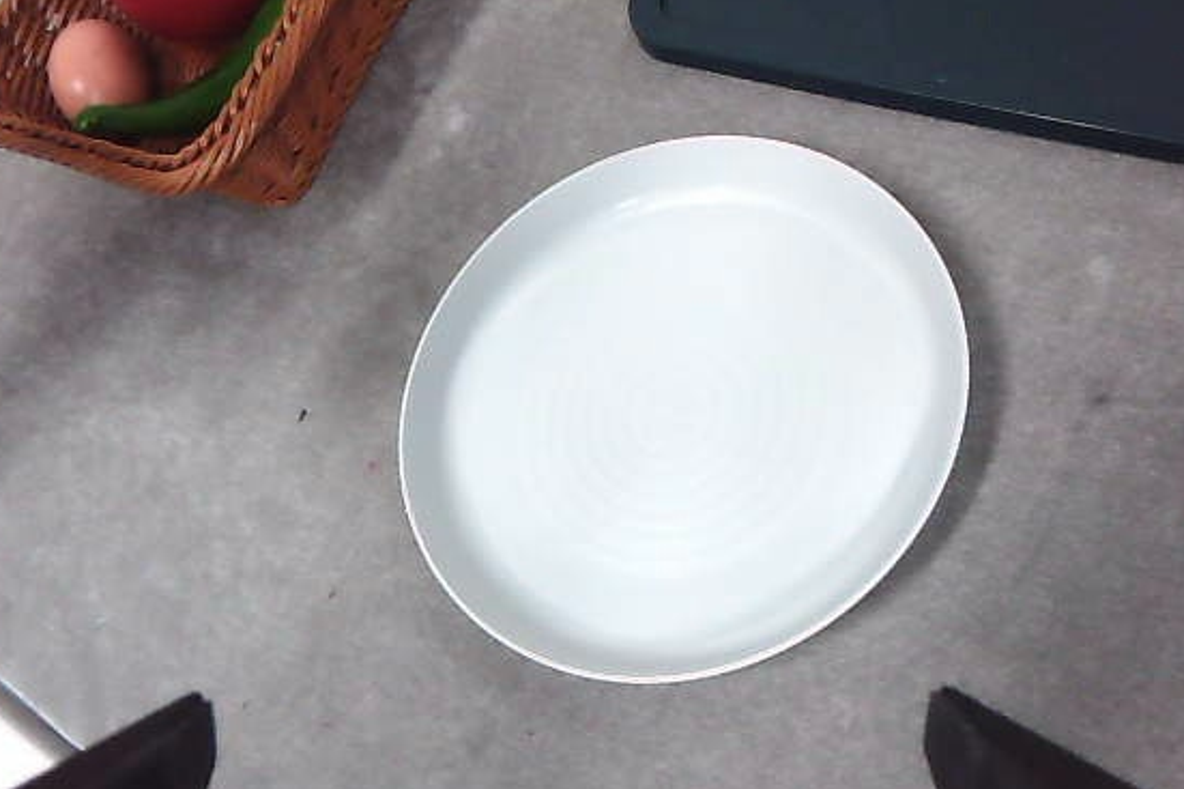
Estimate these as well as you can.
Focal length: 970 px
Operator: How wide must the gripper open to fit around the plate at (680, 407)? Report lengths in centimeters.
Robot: 18.6
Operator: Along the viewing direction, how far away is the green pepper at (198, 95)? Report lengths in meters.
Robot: 0.408
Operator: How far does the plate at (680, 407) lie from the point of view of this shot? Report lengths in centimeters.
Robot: 32.1
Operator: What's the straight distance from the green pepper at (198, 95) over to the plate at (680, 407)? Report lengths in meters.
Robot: 0.252
